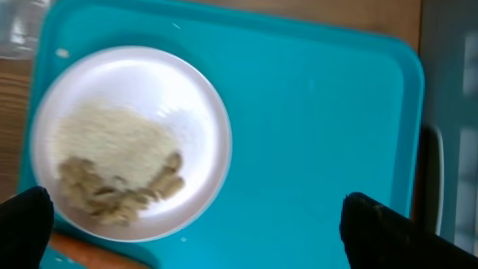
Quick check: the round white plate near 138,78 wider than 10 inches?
No.

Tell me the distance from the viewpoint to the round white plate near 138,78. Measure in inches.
Looks like 13 inches.

